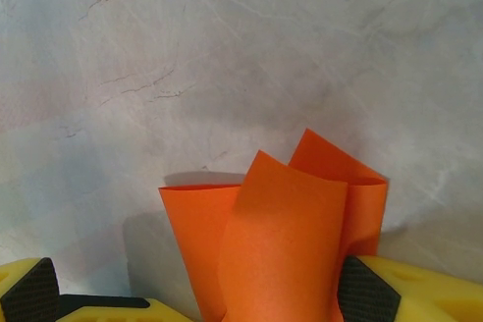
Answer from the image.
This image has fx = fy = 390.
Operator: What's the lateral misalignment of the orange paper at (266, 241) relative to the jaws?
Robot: 1.5 centimetres right
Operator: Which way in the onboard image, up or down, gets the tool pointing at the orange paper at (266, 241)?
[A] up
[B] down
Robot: A
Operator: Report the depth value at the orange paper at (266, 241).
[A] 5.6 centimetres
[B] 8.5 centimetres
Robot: B
